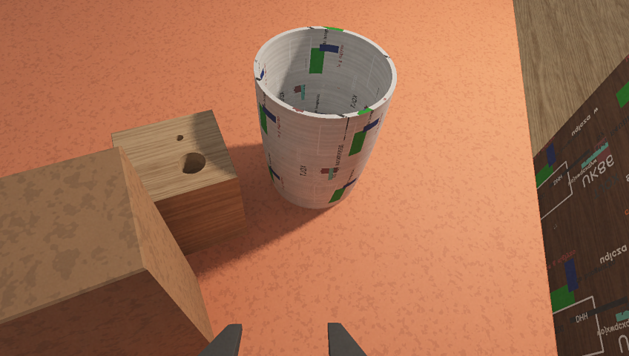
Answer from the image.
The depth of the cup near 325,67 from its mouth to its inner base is 11.3 centimeters.
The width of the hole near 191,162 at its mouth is 1.7 centimeters.
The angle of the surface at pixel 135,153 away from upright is 90 degrees.
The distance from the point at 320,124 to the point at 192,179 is 8.5 centimeters.
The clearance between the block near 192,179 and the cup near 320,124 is 2.8 centimeters.
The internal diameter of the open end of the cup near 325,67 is 8.8 centimeters.
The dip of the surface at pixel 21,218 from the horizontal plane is 0 degrees.
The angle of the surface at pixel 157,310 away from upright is 0 degrees.
